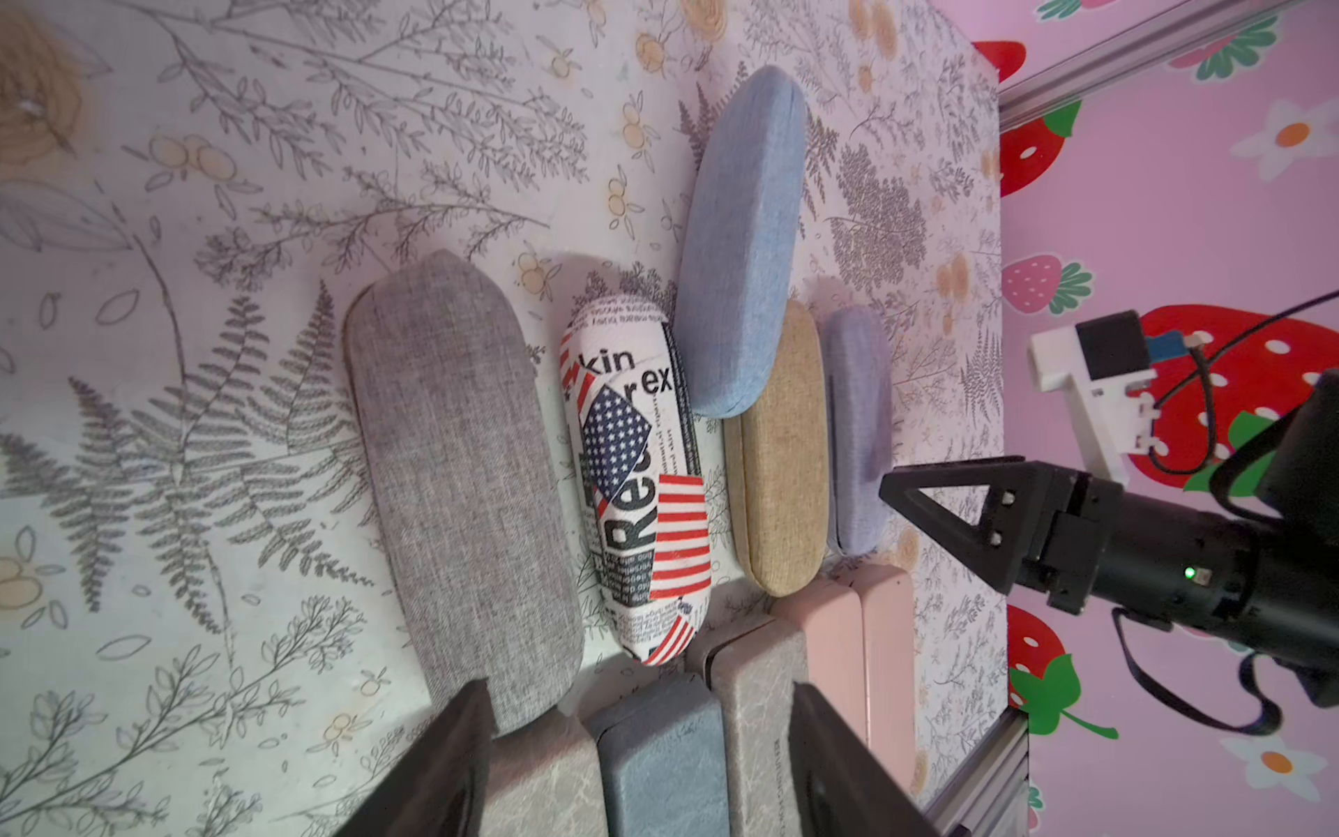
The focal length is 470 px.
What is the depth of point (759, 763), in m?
0.245
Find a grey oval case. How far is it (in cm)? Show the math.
Location: (464, 471)
Edge pixels: (418, 261), (513, 730)
Apparent size = sqrt((513 - 418)^2 + (730 - 261)^2) = 479 px
True size ≈ 16.0 cm
Depth = focal length * true size / apparent size = 470 * 16.0 / 479 = 15.7 cm
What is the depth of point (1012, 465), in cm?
24.5
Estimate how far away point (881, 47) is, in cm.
37.4
